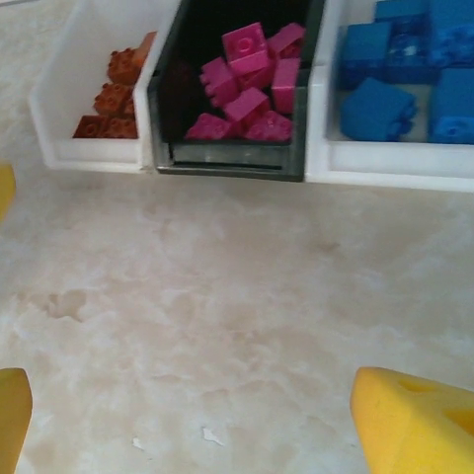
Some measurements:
[request] Compute the distance from the fingertips to the magenta brick at pixel (245,43).
[reply] 0.316 metres.
[request] If you want to line up with the pink brick at pixel (284,79), is it a left or a right move?
[reply] Right.
[request] Is the black bin at pixel (177,98) positioned less than 0.11 metres from the arm's fingertips? Yes or no?
[reply] No.
[request] Please tell me how far I should go up or down in the end effector's frame to center on the pink brick at pixel (284,79).
[reply] Up: 0.054 metres.
